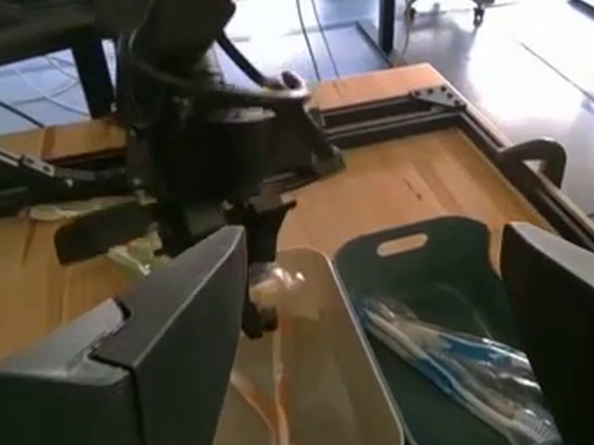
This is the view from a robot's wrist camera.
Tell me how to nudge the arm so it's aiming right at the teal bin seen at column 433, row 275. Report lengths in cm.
8 cm to the right and 24 cm down

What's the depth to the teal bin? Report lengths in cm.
52 cm

